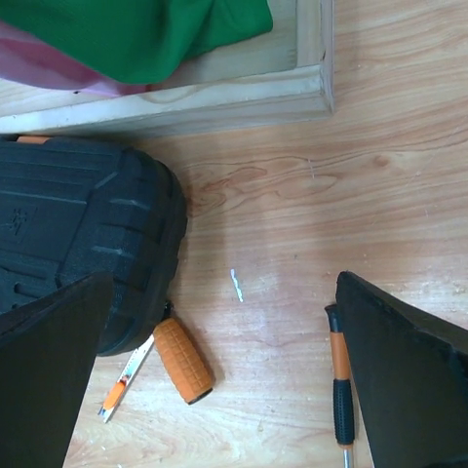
Query: If this picture were projected onto a translucent screen, which side would the screwdriver at pixel (342, 390) be on for someone watching from behind it: right or left?
Result: Left.
Query: Suppose the robot is aiming for the screwdriver at pixel (342, 390) but is positioned above the orange handle at pixel (188, 372) by mistake. To fix this, should it move right or left?
Result: Right.
